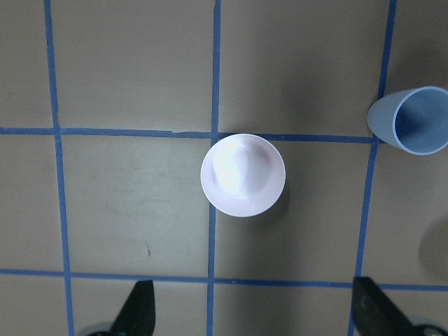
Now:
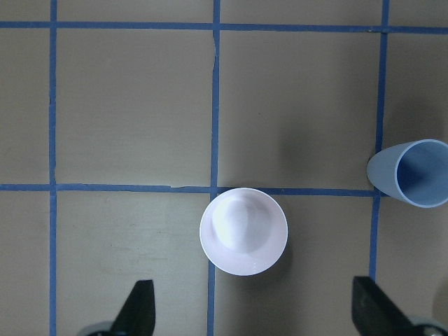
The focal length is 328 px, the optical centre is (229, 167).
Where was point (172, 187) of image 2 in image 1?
[174, 132]
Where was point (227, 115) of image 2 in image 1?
[229, 59]
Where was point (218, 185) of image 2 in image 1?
[219, 130]
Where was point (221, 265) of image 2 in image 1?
[221, 207]
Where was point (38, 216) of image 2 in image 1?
[45, 159]
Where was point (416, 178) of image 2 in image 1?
[414, 126]
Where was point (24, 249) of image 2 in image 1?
[34, 190]
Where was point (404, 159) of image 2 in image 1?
[403, 106]
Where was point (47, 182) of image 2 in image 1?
[51, 126]
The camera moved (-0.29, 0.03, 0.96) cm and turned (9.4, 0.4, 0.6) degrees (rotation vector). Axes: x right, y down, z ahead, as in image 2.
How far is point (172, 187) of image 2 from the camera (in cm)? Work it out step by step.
In image 1: (174, 132)
Lens distortion: small
Corrected for the turn = (174, 132) rotated by (-9.4, -0.4, -0.6) degrees = (172, 187)
Disparity in x = 172 - 172 = 0 px, too small to triangulate
Depth ≈ 48.6 cm
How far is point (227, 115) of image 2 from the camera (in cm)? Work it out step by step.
In image 1: (229, 59)
Lens distortion: small
Corrected for the turn = (229, 59) rotated by (-9.4, -0.4, -0.6) degrees = (226, 116)
Disparity in x = 226 - 227 = -1 px, too small to triangulate
Depth ≈ 47.6 cm
